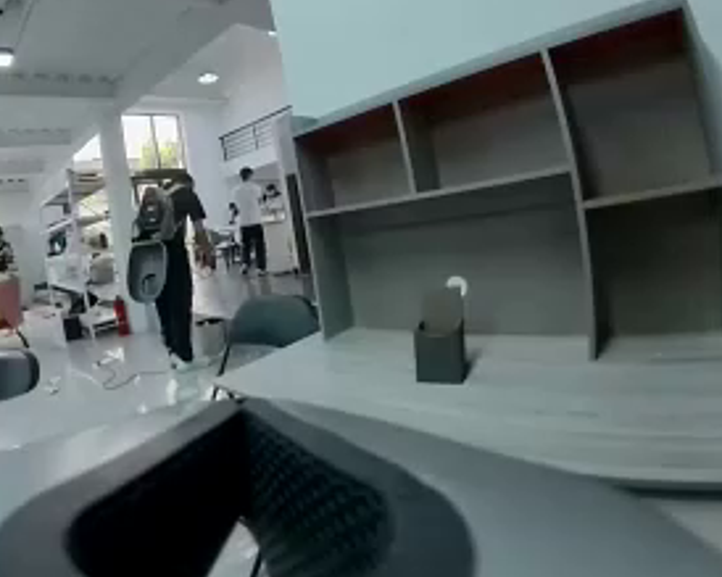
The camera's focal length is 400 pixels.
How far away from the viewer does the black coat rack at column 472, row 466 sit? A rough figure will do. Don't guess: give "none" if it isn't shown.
none
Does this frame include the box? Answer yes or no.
yes
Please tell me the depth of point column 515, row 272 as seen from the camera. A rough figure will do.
89 cm
